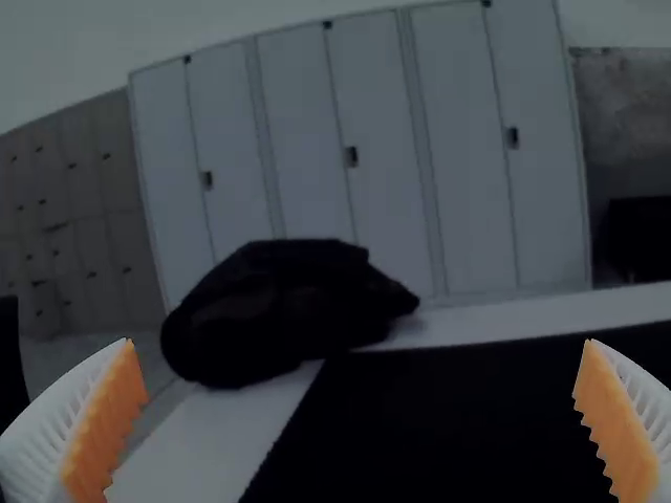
What depth would a depth sensor at the camera report for the point at (574, 36), in m?
3.52

Give me the range from the camera to the point at (197, 53). Measure in m.
3.48

How far is the point at (320, 125) away from the point at (199, 468), in m?
3.05

Quick one: depth of the point at (417, 156), in m?
3.43

